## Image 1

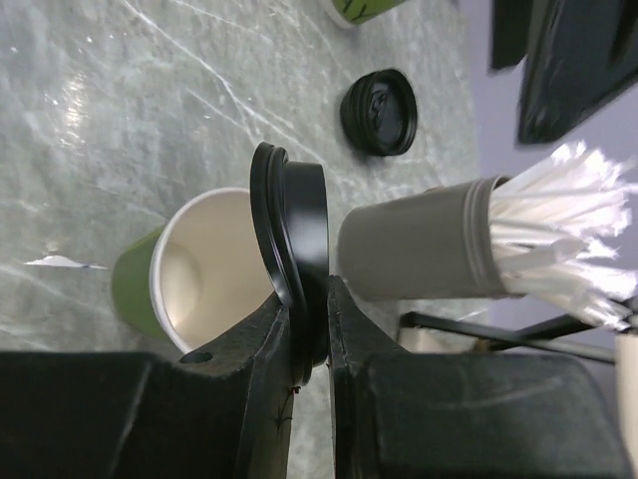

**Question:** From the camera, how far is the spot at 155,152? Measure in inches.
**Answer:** 11.0 inches

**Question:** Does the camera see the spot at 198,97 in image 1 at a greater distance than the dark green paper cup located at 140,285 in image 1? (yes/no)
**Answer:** Yes

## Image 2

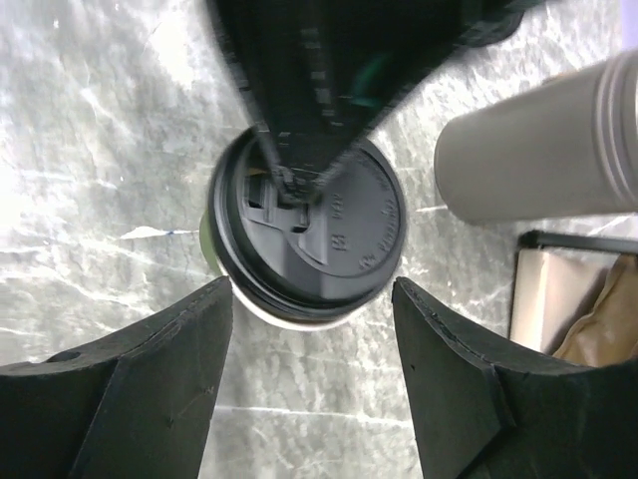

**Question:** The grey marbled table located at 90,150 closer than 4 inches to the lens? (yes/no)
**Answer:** No

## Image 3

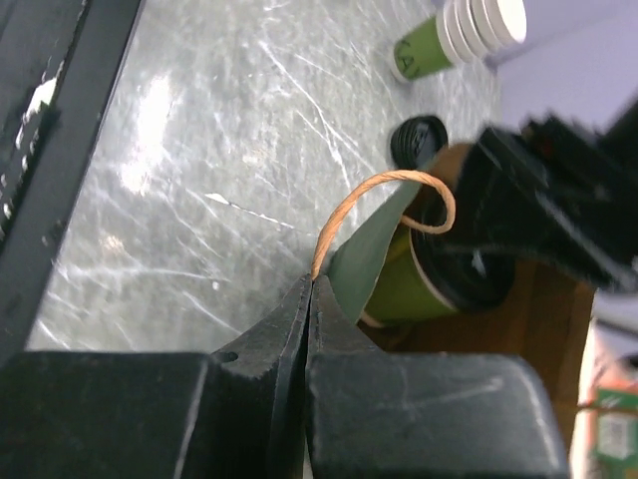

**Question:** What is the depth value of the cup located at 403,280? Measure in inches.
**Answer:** 11.0 inches

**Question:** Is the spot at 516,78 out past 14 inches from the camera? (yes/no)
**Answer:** Yes

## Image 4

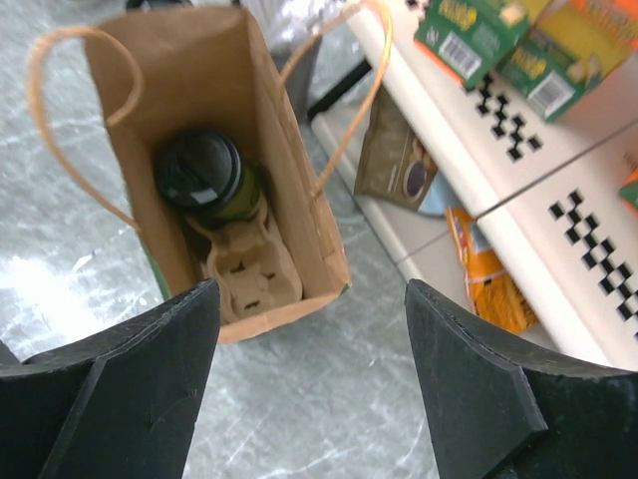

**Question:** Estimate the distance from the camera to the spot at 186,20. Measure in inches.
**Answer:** 10.8 inches

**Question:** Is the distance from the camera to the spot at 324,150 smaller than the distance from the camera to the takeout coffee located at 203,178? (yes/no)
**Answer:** No

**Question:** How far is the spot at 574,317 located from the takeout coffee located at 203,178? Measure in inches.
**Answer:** 13.5 inches

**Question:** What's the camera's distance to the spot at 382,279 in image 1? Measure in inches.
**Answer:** 14.8 inches

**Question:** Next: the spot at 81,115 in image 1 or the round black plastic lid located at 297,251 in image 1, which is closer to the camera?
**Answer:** The round black plastic lid located at 297,251 in image 1

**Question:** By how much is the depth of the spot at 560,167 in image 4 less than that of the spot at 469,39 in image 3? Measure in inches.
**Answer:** 6.6 inches

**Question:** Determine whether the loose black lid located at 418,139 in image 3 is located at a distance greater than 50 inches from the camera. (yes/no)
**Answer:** No

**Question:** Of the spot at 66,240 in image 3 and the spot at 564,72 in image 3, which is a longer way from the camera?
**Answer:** The spot at 564,72 in image 3

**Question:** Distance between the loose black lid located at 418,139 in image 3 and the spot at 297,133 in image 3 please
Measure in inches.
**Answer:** 8.3 inches

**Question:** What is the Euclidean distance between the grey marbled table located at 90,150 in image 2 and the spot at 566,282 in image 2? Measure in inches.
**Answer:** 16.7 inches

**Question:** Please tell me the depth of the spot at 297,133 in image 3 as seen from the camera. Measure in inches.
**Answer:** 18.7 inches

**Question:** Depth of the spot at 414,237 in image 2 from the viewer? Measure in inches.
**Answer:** 13.3 inches

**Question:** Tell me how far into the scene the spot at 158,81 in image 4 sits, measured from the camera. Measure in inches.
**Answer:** 12.3 inches

